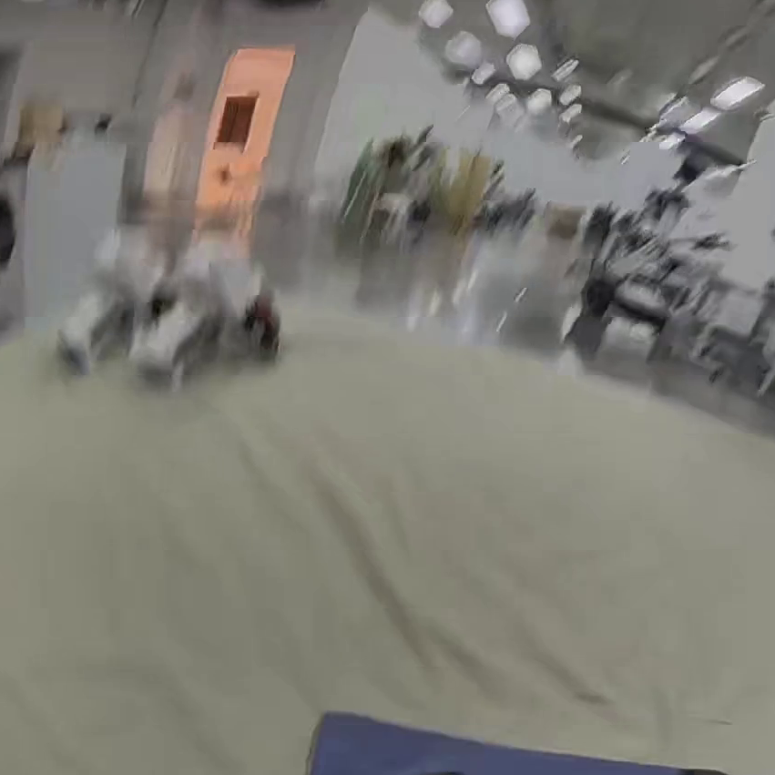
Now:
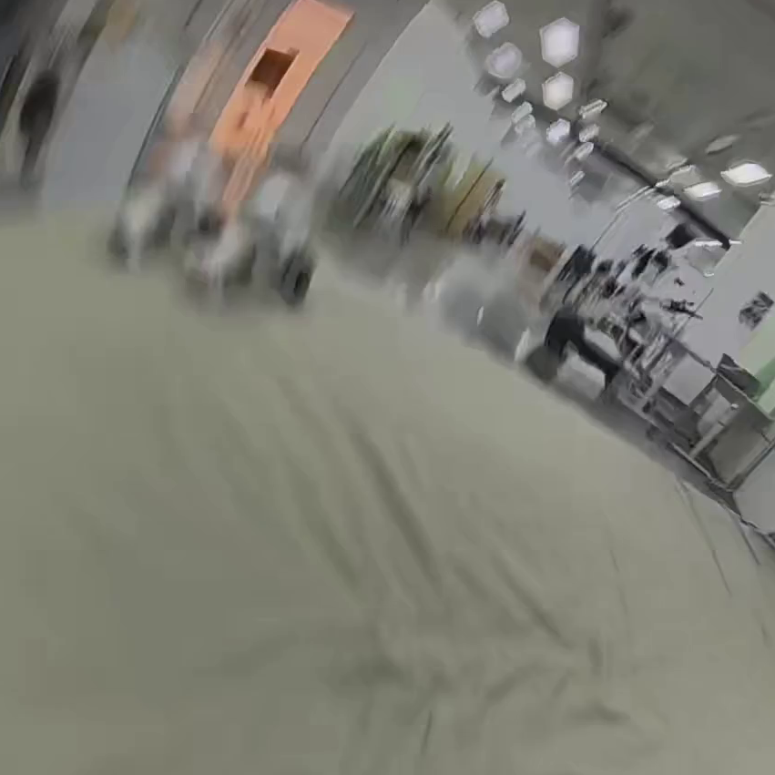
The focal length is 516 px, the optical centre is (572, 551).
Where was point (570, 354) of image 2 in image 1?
[612, 318]
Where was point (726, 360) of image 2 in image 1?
[772, 284]
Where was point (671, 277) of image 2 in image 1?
[693, 214]
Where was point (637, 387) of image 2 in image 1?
[689, 334]
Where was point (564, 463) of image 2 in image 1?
[596, 459]
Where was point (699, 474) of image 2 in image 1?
[773, 412]
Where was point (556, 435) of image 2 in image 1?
[585, 425]
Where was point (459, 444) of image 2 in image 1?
[452, 479]
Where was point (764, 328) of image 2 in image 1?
out of view
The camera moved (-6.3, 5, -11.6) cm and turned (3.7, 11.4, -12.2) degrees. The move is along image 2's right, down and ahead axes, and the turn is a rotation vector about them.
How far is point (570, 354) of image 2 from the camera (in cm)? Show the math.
Match in image 1: (612, 318)
Lens distortion: too large to triangulate
Depth: about 345.9 cm
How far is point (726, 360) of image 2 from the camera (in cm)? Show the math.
Match in image 1: (772, 284)
Lens distortion: too large to triangulate
Depth: about 383.3 cm
